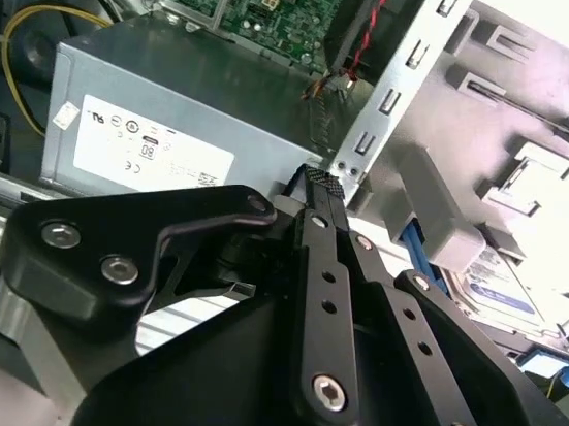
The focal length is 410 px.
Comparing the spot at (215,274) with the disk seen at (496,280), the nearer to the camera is the spot at (215,274).
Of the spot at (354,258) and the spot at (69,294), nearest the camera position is the spot at (69,294).
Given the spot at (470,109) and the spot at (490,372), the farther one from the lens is the spot at (470,109).
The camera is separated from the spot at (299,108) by 0.256 m.
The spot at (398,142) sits 0.365 m from the camera.
